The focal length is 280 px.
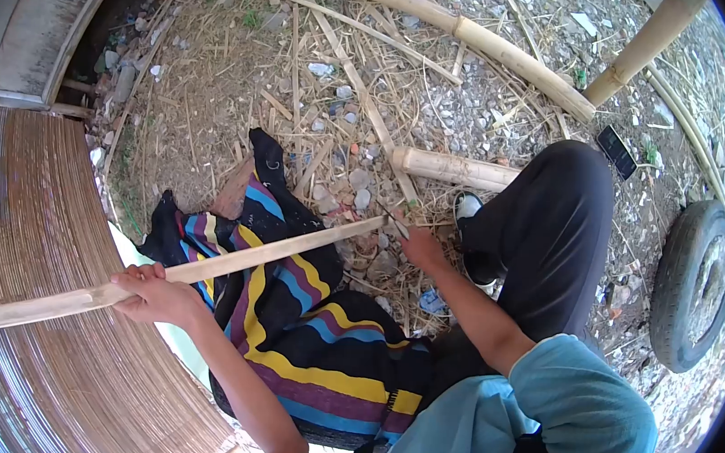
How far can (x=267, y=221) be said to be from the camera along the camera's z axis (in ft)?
2.500

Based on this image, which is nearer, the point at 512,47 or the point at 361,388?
the point at 361,388

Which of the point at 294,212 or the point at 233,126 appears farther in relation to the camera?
the point at 233,126

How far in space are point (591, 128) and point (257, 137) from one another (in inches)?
41.91

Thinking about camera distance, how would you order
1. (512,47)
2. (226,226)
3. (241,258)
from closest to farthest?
1. (241,258)
2. (512,47)
3. (226,226)

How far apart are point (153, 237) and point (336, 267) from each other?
2.604 ft

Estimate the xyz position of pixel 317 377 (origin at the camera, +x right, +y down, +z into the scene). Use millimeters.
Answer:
(-68, 243, 391)

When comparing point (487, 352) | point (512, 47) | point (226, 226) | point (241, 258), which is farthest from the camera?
point (226, 226)

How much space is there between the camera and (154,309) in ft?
0.762

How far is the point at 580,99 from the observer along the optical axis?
20.49 inches

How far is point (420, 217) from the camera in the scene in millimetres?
732

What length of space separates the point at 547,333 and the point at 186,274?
0.494 metres

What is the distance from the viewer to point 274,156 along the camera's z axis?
0.761m

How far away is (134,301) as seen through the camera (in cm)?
22.8

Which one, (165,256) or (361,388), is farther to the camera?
(165,256)

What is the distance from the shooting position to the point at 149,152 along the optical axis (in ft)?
3.100

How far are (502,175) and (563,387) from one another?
0.524 metres

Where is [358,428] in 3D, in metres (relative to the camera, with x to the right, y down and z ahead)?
(0.000, 0.331, 0.362)

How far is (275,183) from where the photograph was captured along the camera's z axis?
752 mm

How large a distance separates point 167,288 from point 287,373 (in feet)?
0.770

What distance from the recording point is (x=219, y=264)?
350mm

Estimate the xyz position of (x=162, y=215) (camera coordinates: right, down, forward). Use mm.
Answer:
(-818, -35, 912)

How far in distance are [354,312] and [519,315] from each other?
395 mm
